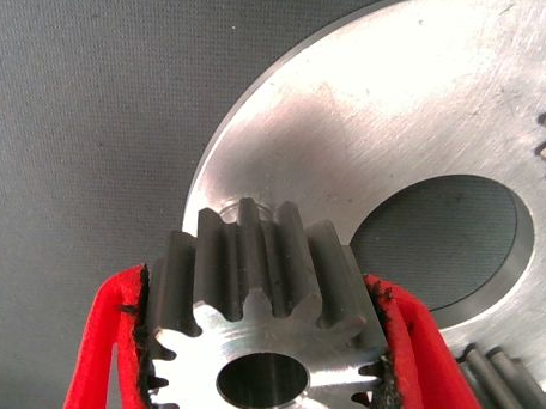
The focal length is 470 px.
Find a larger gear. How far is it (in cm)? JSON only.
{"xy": [265, 330], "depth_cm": 7.4}
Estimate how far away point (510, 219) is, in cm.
12.7
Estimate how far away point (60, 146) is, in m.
0.11
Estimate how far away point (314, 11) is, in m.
0.10
